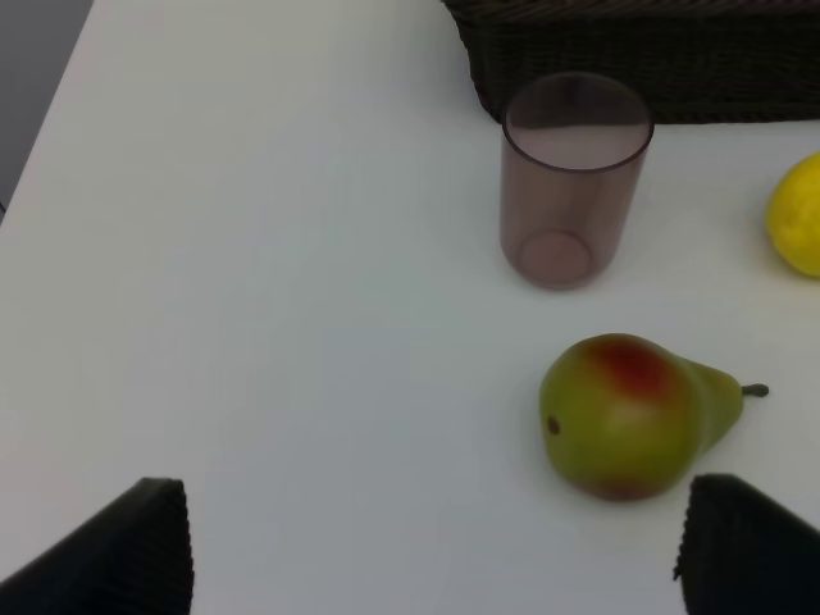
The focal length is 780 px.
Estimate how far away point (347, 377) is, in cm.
40.2
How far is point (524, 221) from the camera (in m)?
0.386
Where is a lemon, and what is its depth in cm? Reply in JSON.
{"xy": [797, 213], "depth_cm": 39.8}
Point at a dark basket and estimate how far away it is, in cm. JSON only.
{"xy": [666, 71], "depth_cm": 45.8}
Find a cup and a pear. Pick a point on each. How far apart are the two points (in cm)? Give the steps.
Cup: at (573, 177), depth ≈ 34.9 cm
Pear: at (628, 415), depth ≈ 31.7 cm
Offset across the image ≈ 10.3 cm
Depth offset = 34.9 - 31.7 = 3.2 cm
Straight-line distance = √(offset across the image² + depth offset²) = √(10.3² + 3.2²) = 10.8 cm
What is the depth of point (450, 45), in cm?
54.9
